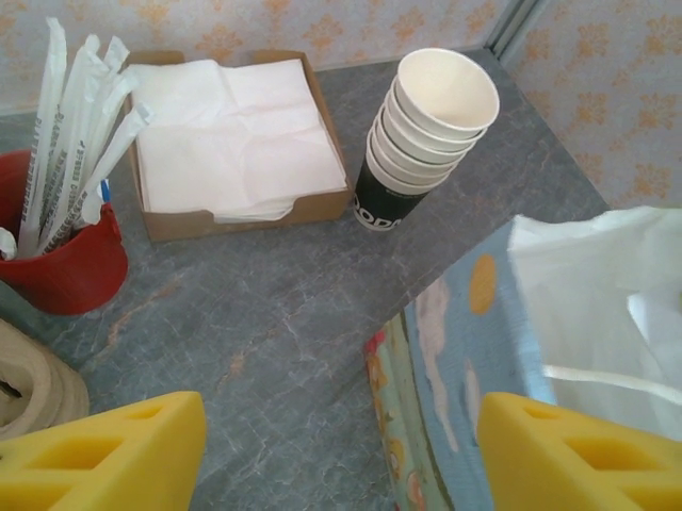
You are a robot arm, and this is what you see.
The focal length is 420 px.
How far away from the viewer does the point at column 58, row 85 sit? Around 0.274 meters.
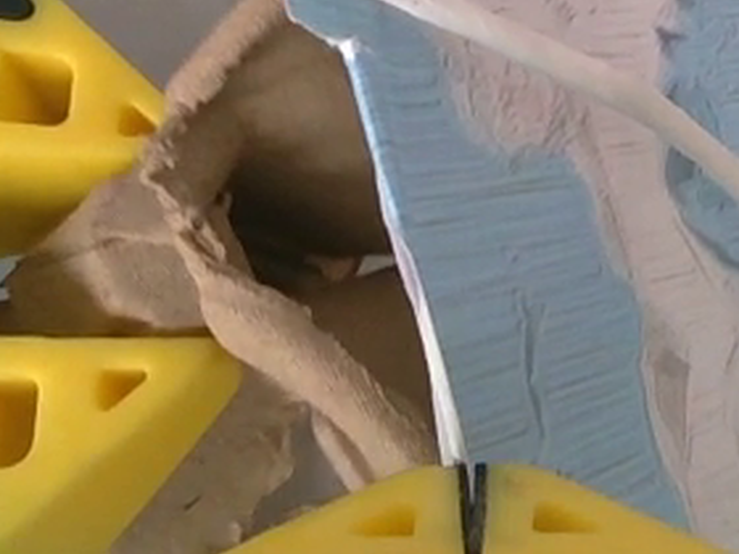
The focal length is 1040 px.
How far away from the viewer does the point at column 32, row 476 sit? Around 0.126 meters.
